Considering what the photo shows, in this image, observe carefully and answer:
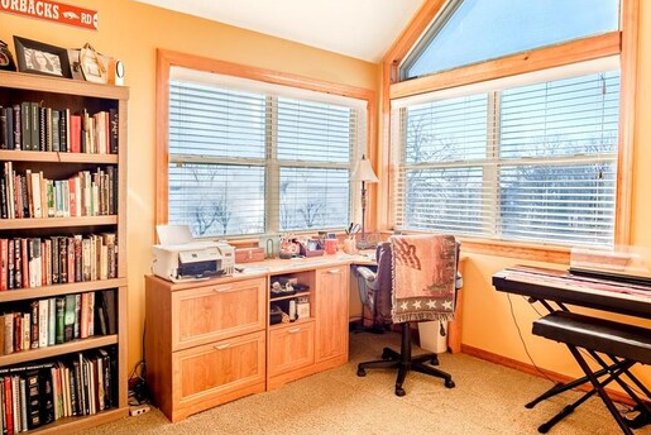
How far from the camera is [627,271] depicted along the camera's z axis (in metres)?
2.66

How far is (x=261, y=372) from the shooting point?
292cm

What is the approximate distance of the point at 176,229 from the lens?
2825 mm

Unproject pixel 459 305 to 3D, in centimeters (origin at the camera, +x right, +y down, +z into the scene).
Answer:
(106, 70, 364)

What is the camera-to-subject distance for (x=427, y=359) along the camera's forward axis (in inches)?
131

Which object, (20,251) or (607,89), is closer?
(20,251)

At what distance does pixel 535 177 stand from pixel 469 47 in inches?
47.0

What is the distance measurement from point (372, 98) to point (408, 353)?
7.62 ft

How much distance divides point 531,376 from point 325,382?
4.73 feet

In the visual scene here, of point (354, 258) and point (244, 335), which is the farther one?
point (354, 258)

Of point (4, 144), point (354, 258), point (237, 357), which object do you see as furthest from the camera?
point (354, 258)

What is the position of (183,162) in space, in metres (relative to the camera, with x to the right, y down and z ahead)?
(-0.98, -0.38, 3.14)

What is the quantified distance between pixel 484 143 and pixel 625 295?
5.34ft

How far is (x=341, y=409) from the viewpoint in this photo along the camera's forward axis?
273 centimetres

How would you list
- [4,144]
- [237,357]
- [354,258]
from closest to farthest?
[4,144] → [237,357] → [354,258]

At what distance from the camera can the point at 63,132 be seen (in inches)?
94.1

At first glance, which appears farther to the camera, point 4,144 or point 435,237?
point 435,237

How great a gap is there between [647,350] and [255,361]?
82.4 inches

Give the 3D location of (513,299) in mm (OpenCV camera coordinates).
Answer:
(1360, 588, 3316)

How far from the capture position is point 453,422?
2585 mm

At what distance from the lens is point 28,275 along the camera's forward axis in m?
2.31

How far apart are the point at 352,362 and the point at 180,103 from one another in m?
2.25

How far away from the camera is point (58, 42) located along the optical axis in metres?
2.55
